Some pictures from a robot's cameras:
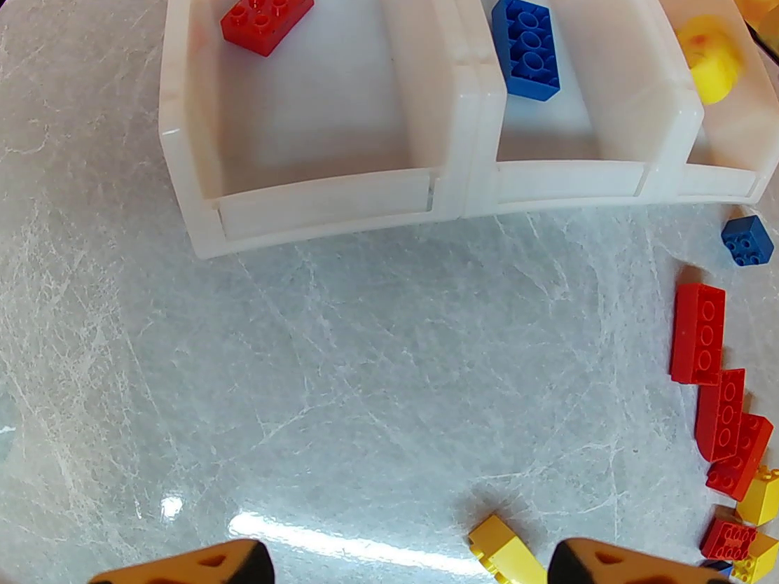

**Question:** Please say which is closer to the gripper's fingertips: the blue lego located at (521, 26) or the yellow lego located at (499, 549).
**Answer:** yellow lego

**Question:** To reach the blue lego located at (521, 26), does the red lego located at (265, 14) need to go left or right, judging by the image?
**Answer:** right

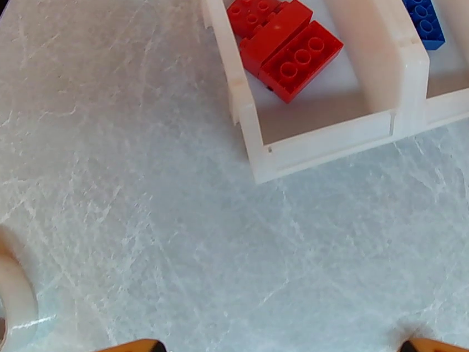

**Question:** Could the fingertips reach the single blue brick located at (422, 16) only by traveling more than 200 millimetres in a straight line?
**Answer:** yes

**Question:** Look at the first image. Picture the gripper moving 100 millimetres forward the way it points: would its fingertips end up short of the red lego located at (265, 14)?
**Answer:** yes

